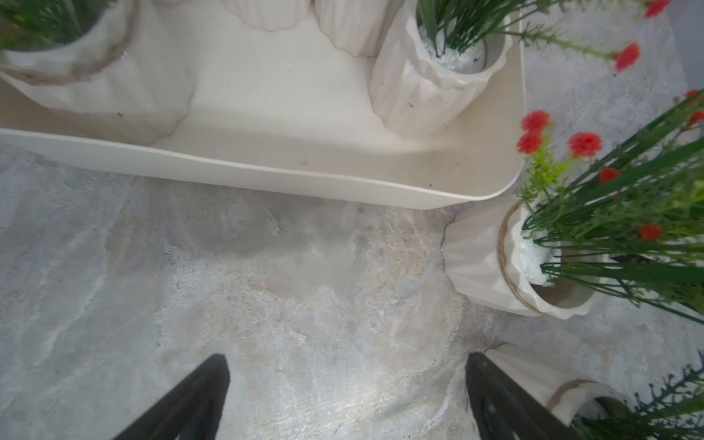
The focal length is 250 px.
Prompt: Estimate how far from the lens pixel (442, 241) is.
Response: approximately 246 mm

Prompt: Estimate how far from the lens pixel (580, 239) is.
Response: approximately 157 mm

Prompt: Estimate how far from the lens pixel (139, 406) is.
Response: approximately 179 mm

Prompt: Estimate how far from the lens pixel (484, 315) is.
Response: approximately 246 mm

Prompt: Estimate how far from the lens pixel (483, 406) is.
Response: approximately 83 mm

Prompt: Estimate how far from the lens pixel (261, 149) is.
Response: approximately 216 mm

